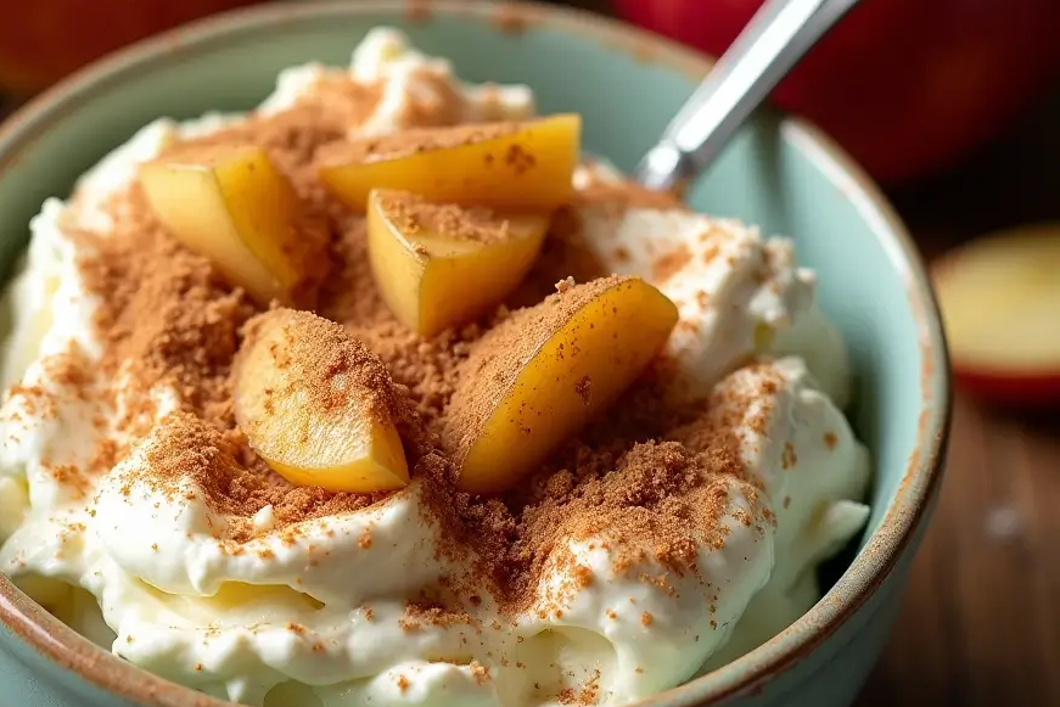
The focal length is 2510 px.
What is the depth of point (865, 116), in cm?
43.7
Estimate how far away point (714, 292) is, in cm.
33.4
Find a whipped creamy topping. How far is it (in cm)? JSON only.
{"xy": [393, 546], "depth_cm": 30.3}
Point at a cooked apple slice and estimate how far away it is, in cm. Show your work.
Pixel: (461, 163)
Edges: (320, 170), (579, 158)
Apparent span = sqrt((579 - 320)^2 + (170 - 158)^2) = 259 px
Actual span ≈ 3.5 cm
Distance = focal length * actual span / apparent span = 2510 * 3.5 / 259 = 33.9 cm
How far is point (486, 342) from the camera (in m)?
0.33
